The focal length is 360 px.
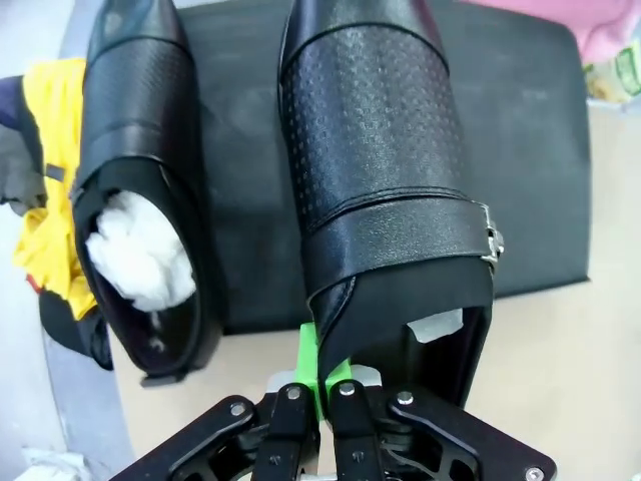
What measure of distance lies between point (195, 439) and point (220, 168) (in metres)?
0.201

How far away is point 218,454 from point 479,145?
27.0 cm

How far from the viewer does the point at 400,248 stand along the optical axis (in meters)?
0.106

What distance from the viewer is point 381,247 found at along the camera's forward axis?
108 mm

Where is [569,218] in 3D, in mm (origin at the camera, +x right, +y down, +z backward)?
(229, -26, -283)

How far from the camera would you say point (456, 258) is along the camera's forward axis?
0.107 metres

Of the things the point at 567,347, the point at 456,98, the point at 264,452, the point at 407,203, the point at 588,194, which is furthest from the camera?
the point at 567,347

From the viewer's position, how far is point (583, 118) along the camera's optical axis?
0.865 ft

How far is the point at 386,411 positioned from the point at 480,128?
0.240 m

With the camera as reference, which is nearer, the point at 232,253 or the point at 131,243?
the point at 131,243

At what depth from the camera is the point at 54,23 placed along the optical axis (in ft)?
3.963

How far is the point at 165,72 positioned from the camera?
185mm

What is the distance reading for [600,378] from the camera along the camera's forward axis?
1.164 ft

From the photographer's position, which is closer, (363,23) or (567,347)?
(363,23)

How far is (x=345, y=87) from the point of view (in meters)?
0.121

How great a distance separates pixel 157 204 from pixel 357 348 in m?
0.117

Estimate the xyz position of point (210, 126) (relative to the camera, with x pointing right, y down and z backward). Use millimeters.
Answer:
(-80, -86, -243)
